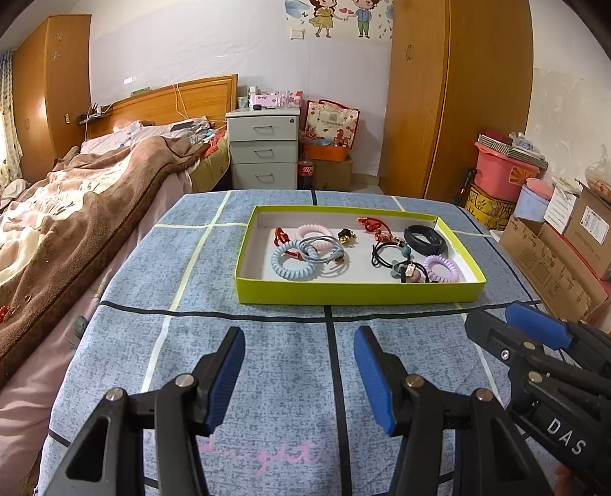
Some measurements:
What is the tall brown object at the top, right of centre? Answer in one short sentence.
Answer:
It is a wooden wardrobe.
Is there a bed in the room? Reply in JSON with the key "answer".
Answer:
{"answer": "yes"}
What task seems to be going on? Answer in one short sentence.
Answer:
The gripper seems to be about to pick up or sort the hair ties.
What's the camera depth reading for the shallow lime-green tray at x=358, y=291? Roughly is fine.
Answer:
It's about 0.23 m away.
